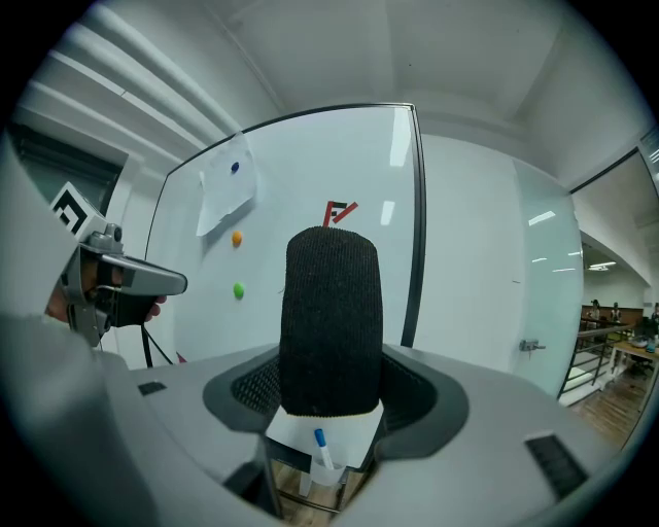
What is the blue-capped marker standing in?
a white cup

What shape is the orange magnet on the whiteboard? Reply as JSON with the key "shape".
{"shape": "round"}

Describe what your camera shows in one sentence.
A black ribbed object is held up between gripper jaws in front of a whiteboard, with a glass door and a railing off to the right.

I want the one farther from the camera, the spot at pixel x=319, y=211 or the spot at pixel x=326, y=348.
the spot at pixel x=319, y=211

Pick the nearer of the point at x=332, y=318 and the spot at pixel x=455, y=350.
the point at x=332, y=318

